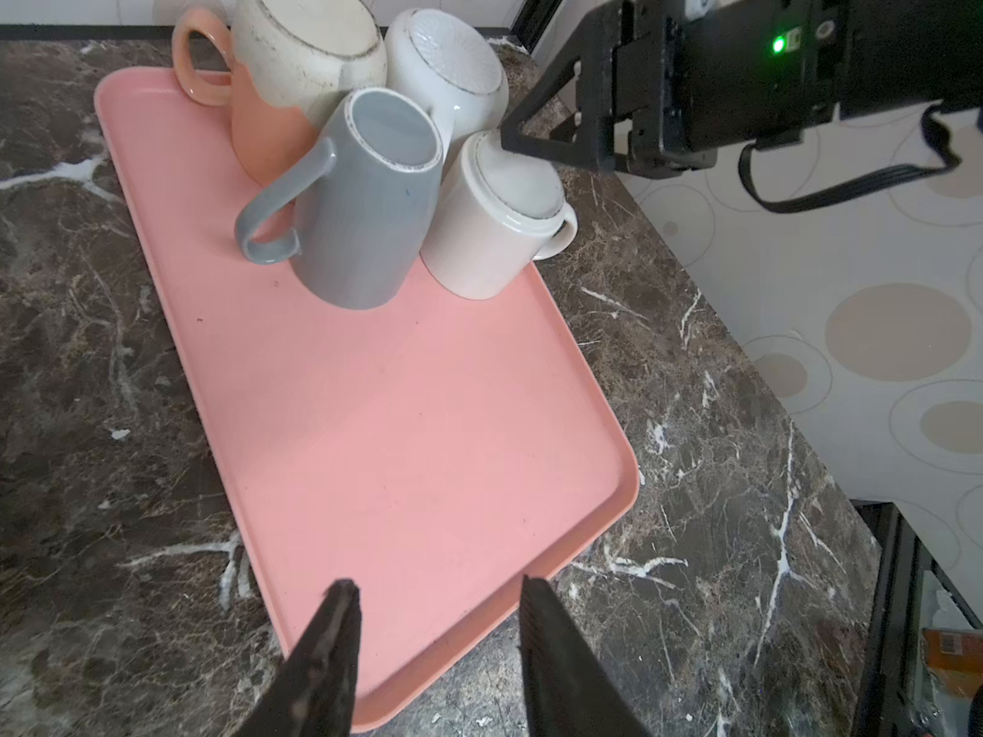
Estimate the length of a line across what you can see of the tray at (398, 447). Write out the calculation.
Real size ≈ 26.9 cm
Opposite edges: (199, 416), (549, 293)
Size in pixels = √((549 - 199)² + (416 - 293)²) = 371 px
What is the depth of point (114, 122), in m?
0.25
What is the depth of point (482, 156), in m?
0.26
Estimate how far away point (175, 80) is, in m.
0.28
